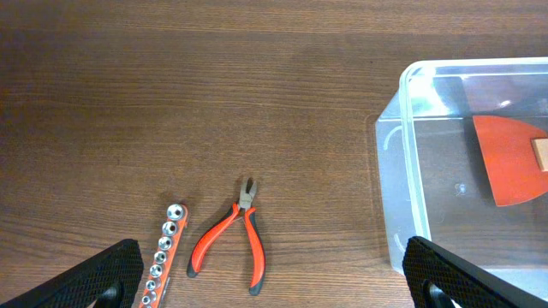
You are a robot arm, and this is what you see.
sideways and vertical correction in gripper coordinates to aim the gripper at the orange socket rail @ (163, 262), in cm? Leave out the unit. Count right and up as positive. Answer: [-10.5, -13.5]
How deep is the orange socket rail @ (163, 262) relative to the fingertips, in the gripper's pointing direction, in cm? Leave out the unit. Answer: 12.0
